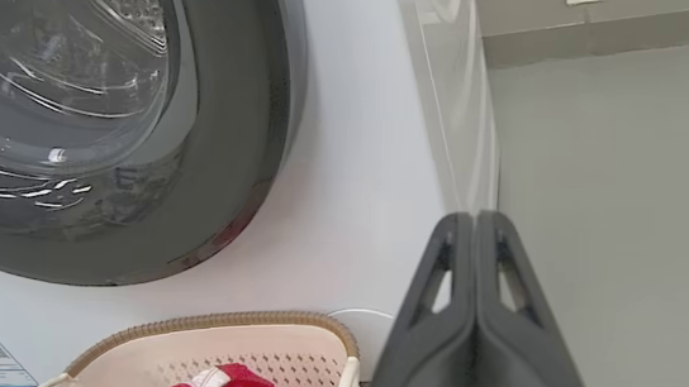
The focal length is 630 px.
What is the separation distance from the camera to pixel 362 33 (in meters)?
0.44

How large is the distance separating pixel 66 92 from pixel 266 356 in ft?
1.03

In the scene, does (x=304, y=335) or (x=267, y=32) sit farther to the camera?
(x=304, y=335)

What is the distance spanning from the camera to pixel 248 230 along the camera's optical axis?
0.58m

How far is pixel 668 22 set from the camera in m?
1.17

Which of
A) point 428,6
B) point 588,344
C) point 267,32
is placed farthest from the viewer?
point 588,344

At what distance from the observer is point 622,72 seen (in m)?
1.17

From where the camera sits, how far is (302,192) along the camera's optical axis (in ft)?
1.78

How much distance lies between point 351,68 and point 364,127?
0.164 feet

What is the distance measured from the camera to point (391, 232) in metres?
0.55

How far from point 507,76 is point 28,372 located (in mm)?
995

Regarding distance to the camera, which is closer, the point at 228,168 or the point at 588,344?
the point at 228,168

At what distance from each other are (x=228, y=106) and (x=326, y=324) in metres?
0.24

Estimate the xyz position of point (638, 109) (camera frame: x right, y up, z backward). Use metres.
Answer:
(0.528, 0.152, -1.044)

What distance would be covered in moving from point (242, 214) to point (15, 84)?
0.26 m

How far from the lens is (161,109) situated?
519 mm

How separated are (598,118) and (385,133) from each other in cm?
71.8

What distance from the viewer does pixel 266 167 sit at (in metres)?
0.49

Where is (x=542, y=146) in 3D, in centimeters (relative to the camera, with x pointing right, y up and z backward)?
(34.2, 8.1, -103.5)

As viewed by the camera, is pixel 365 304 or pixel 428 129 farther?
pixel 365 304

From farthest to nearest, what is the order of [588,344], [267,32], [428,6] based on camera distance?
[588,344]
[428,6]
[267,32]

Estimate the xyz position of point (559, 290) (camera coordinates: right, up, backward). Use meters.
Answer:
(0.268, -0.124, -0.746)

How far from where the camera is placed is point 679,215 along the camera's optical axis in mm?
795
